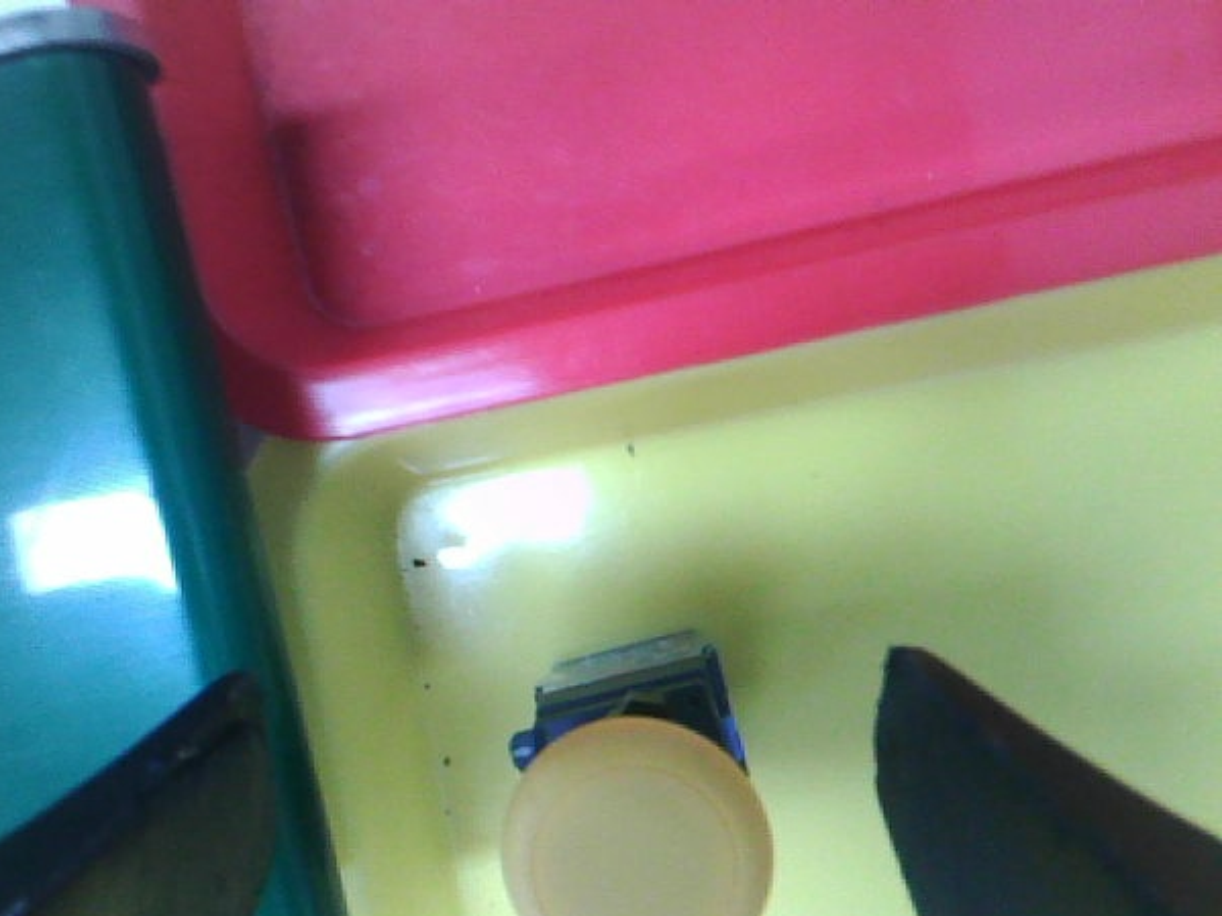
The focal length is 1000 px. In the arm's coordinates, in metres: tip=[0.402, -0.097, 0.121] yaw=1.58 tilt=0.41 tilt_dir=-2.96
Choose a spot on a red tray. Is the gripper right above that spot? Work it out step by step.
Red tray: pixel (468, 205)
Going straight down, the gripper lands at: (619, 640)
Offset right in the picture ≈ -0.030 m
Offset up in the picture ≈ 0.093 m
Picture right, in the arm's axes = (cos(yaw), sin(yaw)) = (cos(1.58), sin(1.58)) = (-0.009, 1.000)
Picture up, in the arm's axes = (-sin(yaw), cos(yaw)) = (-1.000, -0.009)
Move = offset right × picture right + offset up × picture up = -0.030 × (-0.009, 1.000) + 0.093 × (-1.000, -0.009) = (-0.093, -0.031) m
New position = tip + move = (0.402, -0.097) + (-0.093, -0.031) = (0.309, -0.128) m
Length of the move = √((-0.093)² + (-0.031)²) = 0.098 m
Lined up (within 0.02 m)? 0.098 ≥ 0.02, so no
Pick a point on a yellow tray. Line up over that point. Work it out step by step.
Yellow tray: pixel (984, 488)
Going straight down, the gripper lands at: (619, 640)
Offset right in the picture ≈ 0.077 m
Offset up in the picture ≈ 0.030 m
Picture right, in the arm's axes = (cos(yaw), sin(yaw)) = (cos(1.58), sin(1.58)) = (-0.009, 1.000)
Picture up, in the arm's axes = (-sin(yaw), cos(yaw)) = (-1.000, -0.009)
Move = offset right × picture right + offset up × picture up = 0.077 × (-0.009, 1.000) + 0.030 × (-1.000, -0.009) = (-0.031, 0.077) m
New position = tip + move = (0.402, -0.097) + (-0.031, 0.077) = (0.371, -0.020) m
Length of the move = √((-0.031)² + 0.077²) = 0.083 m
Lined up before the move (within 0.02 m)? 0.083 ≥ 0.02, so no
